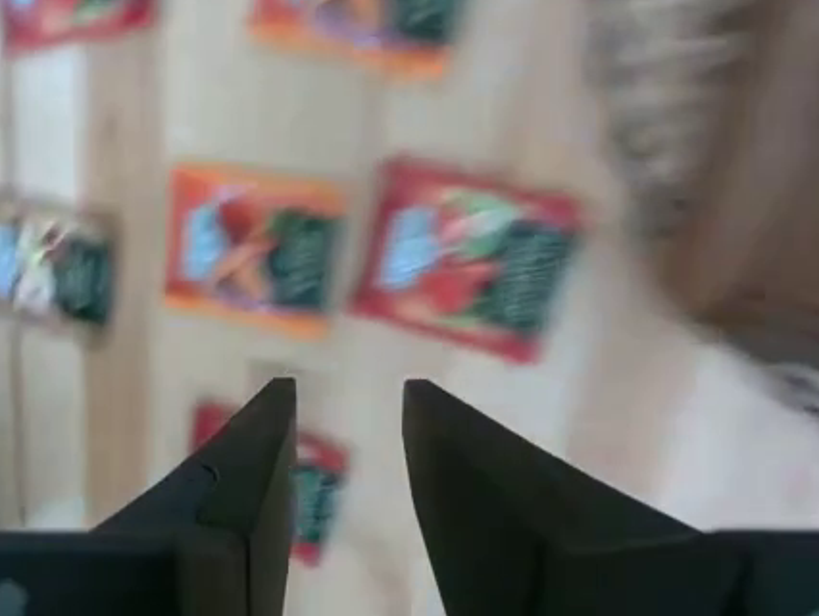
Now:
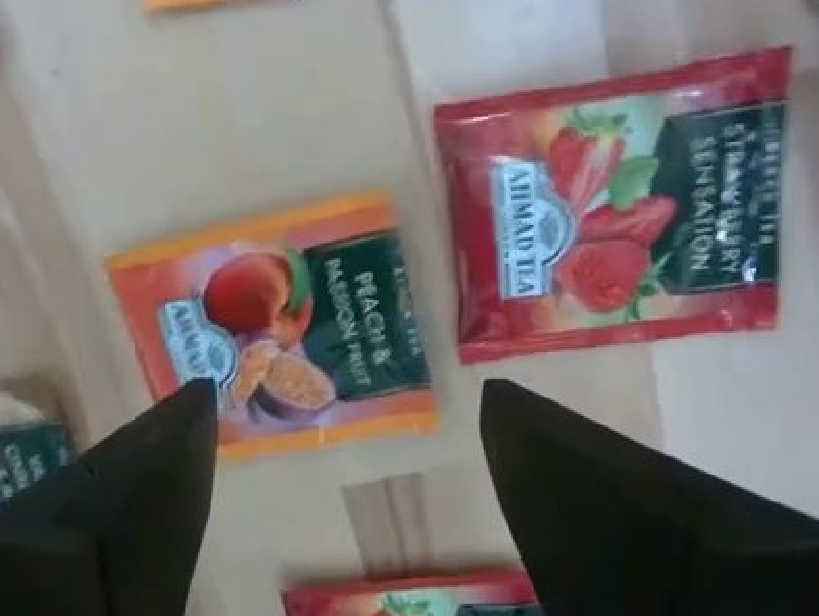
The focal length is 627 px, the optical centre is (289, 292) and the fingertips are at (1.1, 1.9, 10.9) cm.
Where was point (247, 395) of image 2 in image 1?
[220, 276]
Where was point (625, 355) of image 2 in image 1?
[443, 347]
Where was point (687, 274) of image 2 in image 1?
[494, 313]
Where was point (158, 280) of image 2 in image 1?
[198, 190]
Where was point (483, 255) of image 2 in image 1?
[381, 254]
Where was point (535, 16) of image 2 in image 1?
[463, 120]
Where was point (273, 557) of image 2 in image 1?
[193, 381]
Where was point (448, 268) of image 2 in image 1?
[359, 251]
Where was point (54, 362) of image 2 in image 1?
[118, 211]
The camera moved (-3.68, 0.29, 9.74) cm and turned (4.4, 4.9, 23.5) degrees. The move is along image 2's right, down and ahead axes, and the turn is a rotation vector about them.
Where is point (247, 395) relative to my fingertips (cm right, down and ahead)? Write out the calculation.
Match in image 1: (220, 276)
Lens distortion: small
With the camera's turn undone = (220, 276) rotated by (-4.4, -4.9, -23.5) degrees = (175, 363)
Parallax in x = 175 − 247 = -72 px
Pixels from centre = 175 − 289 = -114 px
Depth = (focal length × move right − pixels from centre × move ahead) / parallax = (627 × (-3.68) − (-114) × 9.74) / (-72) = (-2307.36 − (-1110.36)) / (-72) = -1197 / (-72) = 16.6 cm
Right of the camera = (x − centre x) × depth / focal length = (247 − 289) × 16.6 / 627 = -1.1 cm
Down from the camera = (y − centre y) × depth / focal length = (395 − 292) × 16.6 / 627 = 2.7 cm
Offset = (right, down, depth) − fingertips = (-1.1, 2.7, 16.6) − (1.1, 1.9, 10.9) = (-2.2, 0.8, 5.7) cm
Between the fingers? no
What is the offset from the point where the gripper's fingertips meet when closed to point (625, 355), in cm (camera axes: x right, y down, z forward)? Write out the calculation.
Match in image 1: (443, 347)
Lens distortion: small
With the camera's turn undone = (443, 347) rotated by (-4.4, -4.9, -23.5) degrees = (408, 338)
Parallax in x = 408 − 625 = -217 px
Pixels from centre = 408 − 289 = 119 px
Depth = (focal length × move right − pixels from centre × move ahead) / parallax = (627 × (-3.68) − 119 × 9.74) / (-217) = (-2307.36 − 1159.06) / (-217) = -3466.42 / (-217) = 16.0 cm
Right of the camera = (x − centre x) × depth / focal length = (625 − 289) × 16.0 / 627 = 8.6 cm
Down from the camera = (y − centre y) × depth / focal length = (355 − 292) × 16.0 / 627 = 1.6 cm
Offset = (right, down, depth) − fingertips = (8.6, 1.6, 16.0) − (1.1, 1.9, 10.9) = (7.5, -0.3, 5.1) cm
Between the fingers? no
